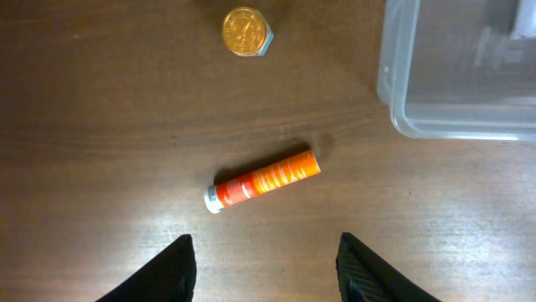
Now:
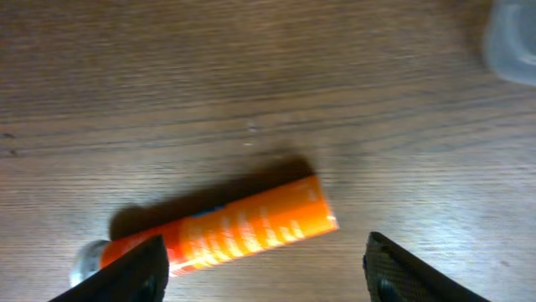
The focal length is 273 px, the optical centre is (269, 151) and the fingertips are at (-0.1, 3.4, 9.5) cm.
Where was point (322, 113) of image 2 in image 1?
[313, 122]
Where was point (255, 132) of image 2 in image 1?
[284, 131]
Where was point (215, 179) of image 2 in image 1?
[265, 153]
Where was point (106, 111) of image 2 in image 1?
[218, 125]
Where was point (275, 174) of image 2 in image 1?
[294, 150]
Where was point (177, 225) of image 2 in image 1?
[250, 174]
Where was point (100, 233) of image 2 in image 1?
[209, 182]
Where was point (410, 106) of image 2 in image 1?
[352, 117]
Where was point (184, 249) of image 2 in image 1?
[255, 183]
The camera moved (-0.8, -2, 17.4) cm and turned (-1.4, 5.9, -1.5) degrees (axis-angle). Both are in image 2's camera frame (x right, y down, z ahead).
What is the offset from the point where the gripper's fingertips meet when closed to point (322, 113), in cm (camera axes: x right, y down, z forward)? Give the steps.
Same point in image 1: (313, 122)
Lens distortion: small
With the camera's turn undone = (313, 122) rotated by (1.4, -5.9, 1.5) degrees = (285, 116)
Disparity in x = 285 − 322 = -37 px
Pixels from centre = 285 − 269 = 16 px
Depth = (focal length × move right − pixels from centre × move ahead) / disparity = (273 × (-0.8) − 16 × 17.4) / (-37) = (-218.4 − 278.4) / (-37) = -496.8 / (-37) = 13.4 cm
Right of the camera = (x − centre x) × depth / focal length = (322 − 269) × 13.4 / 273 = 2.6 cm
Down from the camera = (y − centre y) × depth / focal length = (113 − 151) × 13.4 / 273 = -1.9 cm
From the fingertips = (right, down, depth) − fingertips = (2.6, -1.9, 13.4) − (-0.1, 3.4, 9.5) = (2.7, -5.3, 3.9) cm
If I closed now, would that point be between the fingertips? no
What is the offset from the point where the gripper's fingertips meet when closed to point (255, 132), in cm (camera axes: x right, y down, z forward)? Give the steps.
Same point in image 1: (284, 131)
Lens distortion: small
With the camera's turn undone = (284, 131) rotated by (1.4, -5.9, 1.5) degrees = (256, 124)
Disparity in y = 124 − 132 = -8 px, too small to triangulate
Depth ≈ 13.9 cm
Right of the camera = (x − centre x) × depth / focal length = (255 − 269) × 13.9 / 273 = -0.7 cm
Down from the camera = (y − centre y) × depth / focal length = (132 − 151) × 13.9 / 273 = -1.0 cm
From the fingertips = (right, down, depth) − fingertips = (-0.7, -1.0, 13.9) − (-0.1, 3.4, 9.5) = (-0.6, -4.4, 4.4) cm
If I closed now, would that point be between the fingertips? no
